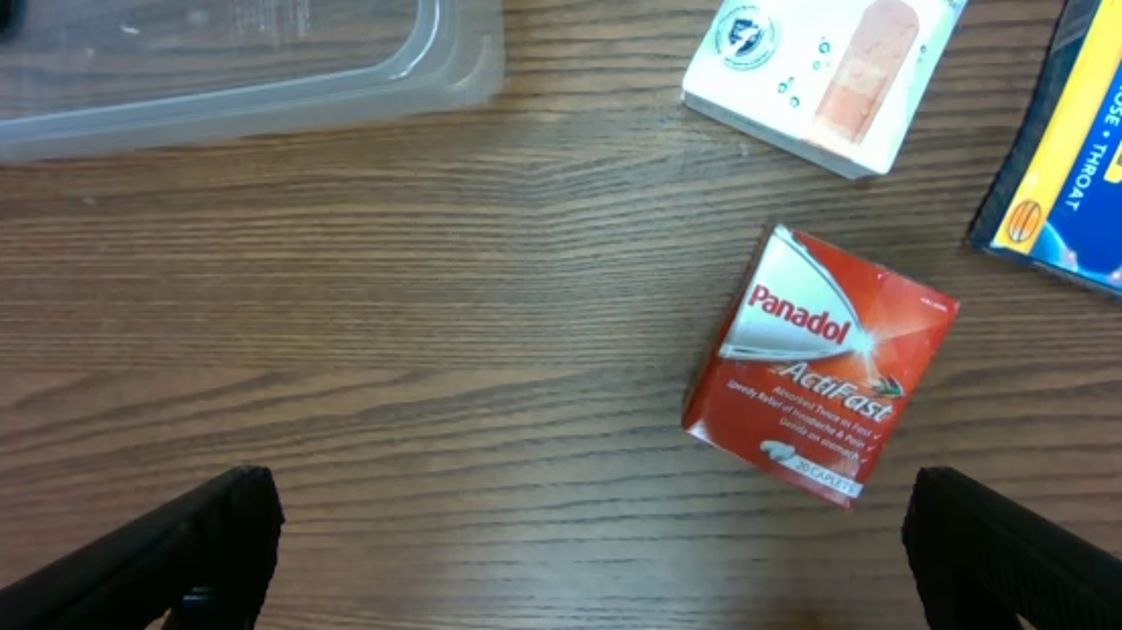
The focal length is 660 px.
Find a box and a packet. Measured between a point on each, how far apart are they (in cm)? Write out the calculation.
Box: at (836, 332), depth: about 23.9 cm
Packet: at (822, 49), depth: about 22.2 cm
Difference across the image: about 9.8 cm
Depth difference = 23.9 - 22.2 = 1.7 cm
Straight-line distance = sqrt(difference across the image^2 + depth difference^2) = sqrt(9.8^2 + 1.7^2) = 9.9 cm
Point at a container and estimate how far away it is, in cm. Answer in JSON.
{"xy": [226, 19], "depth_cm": 31.0}
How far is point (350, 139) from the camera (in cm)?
30.2
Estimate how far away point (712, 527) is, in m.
0.283
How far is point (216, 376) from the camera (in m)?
0.325
